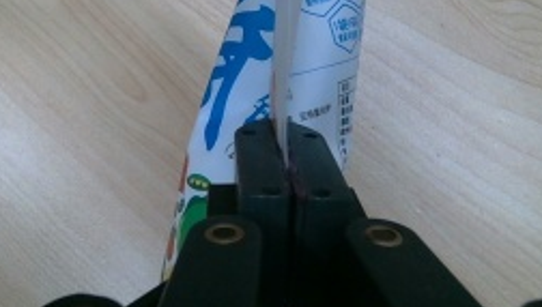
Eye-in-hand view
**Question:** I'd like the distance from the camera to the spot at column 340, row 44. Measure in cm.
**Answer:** 11.1 cm

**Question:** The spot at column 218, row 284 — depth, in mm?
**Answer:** 62 mm

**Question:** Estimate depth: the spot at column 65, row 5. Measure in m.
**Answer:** 0.223 m

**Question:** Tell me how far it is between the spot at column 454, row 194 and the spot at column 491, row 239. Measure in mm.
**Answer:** 27 mm

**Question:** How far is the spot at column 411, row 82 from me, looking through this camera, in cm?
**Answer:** 23.1 cm

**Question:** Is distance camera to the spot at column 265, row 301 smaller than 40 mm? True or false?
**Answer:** False

